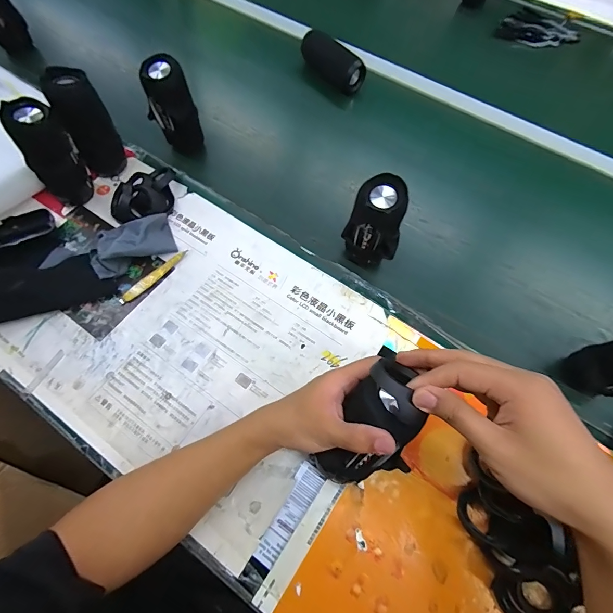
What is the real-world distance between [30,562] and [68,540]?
0.030 m

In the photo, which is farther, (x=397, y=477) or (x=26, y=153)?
(x=26, y=153)

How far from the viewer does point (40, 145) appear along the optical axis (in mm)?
484

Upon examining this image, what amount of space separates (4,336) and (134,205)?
257 mm

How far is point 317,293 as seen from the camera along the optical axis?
507 millimetres

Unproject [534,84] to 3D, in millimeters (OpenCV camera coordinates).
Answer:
(811, -791, 1196)

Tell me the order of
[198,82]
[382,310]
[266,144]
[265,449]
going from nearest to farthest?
[265,449] < [382,310] < [266,144] < [198,82]

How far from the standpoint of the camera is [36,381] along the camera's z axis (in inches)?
17.21

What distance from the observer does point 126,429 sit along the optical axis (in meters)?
0.420

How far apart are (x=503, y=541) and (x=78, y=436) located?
50.4 cm

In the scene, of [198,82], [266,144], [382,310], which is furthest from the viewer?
[198,82]

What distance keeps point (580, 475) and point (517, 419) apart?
44mm

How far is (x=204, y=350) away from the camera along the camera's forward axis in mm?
463

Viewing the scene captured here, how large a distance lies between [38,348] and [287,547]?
1.346 ft

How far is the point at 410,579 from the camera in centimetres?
36.2

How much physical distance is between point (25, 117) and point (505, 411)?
0.639m

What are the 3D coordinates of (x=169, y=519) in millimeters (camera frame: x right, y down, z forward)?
(-136, 212, 334)

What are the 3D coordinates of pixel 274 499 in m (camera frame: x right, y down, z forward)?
(-0.037, 0.224, 0.390)

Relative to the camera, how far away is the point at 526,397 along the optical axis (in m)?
0.232

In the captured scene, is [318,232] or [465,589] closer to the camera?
[465,589]

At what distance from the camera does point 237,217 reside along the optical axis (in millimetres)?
555

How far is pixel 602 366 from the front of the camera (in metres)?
0.415

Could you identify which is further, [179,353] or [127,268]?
[127,268]
